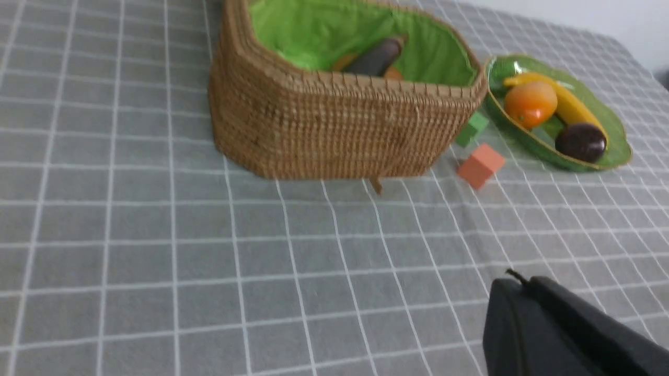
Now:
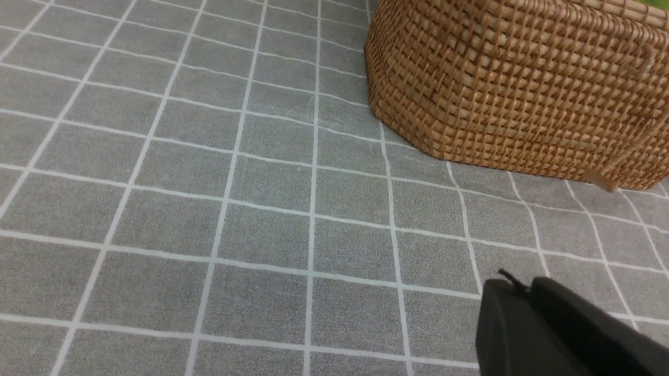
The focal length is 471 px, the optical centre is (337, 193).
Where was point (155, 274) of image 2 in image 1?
[65, 304]
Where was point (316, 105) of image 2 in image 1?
[170, 149]
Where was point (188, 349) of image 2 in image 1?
[96, 348]
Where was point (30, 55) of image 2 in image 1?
out of view
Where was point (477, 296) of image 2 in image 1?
[292, 277]
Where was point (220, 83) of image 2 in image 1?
[89, 144]
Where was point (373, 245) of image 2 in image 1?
[220, 254]
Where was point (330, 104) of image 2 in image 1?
[182, 146]
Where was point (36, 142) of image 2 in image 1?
out of view
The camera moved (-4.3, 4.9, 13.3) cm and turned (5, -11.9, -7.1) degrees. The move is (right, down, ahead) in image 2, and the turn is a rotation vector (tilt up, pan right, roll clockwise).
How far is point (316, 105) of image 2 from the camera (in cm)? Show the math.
Same point in image 1: (170, 149)
Lens distortion: small
Corrected for the turn = (170, 149) rotated by (-5, 11.9, 7.1) degrees = (278, 178)
Parallax in y = 178 − 105 = 73 px
Pixels from centre = 178 − 193 = -15 px
Depth = (focal length × move down − pixels from centre × move ahead) / parallax = (471 × 4.9 − (-15) × 13.3) / 73 = (2307.9 − (-199.5)) / 73 = 2507.4 / 73 = 34.3 cm
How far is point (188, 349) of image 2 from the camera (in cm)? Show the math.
Same point in image 1: (96, 348)
Lens distortion: small
Corrected for the turn = (96, 348) rotated by (-5, 11.9, 7.1) degrees = (186, 356)
Parallax in y = 356 − 349 = 7 px, too small to triangulate
Depth by eye ≈ 19.1 cm
